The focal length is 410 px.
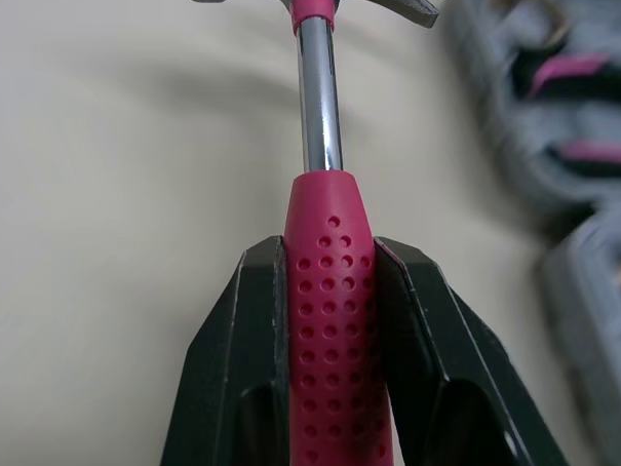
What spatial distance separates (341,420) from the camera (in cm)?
7.7

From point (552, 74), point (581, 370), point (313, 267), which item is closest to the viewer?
point (313, 267)

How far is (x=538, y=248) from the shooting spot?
0.470 ft

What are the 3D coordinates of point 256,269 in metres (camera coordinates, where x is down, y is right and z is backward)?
(0.006, -0.010, -0.072)

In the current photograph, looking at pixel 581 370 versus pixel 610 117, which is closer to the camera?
pixel 581 370

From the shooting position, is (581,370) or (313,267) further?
(581,370)

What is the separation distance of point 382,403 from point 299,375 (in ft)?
0.057

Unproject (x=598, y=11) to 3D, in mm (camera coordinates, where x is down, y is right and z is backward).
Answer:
(-110, 144, -197)

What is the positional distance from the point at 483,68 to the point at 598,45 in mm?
72

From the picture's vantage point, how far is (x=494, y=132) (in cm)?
15.6

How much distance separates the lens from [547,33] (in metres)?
0.185

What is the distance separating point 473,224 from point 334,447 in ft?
0.323

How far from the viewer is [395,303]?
0.071 m

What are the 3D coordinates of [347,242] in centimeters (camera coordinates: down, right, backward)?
(0.2, 0.8, -8.6)

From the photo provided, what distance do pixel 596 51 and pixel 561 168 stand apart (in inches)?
3.45

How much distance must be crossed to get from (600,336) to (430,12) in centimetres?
11.5

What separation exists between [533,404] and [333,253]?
0.044 m

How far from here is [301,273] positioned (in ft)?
0.273

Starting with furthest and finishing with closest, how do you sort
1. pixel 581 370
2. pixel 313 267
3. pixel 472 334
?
1. pixel 581 370
2. pixel 313 267
3. pixel 472 334

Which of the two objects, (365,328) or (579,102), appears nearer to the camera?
(365,328)

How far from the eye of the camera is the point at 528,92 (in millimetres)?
160

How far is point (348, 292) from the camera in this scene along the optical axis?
0.081 meters

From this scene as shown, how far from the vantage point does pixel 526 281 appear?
13.8 centimetres
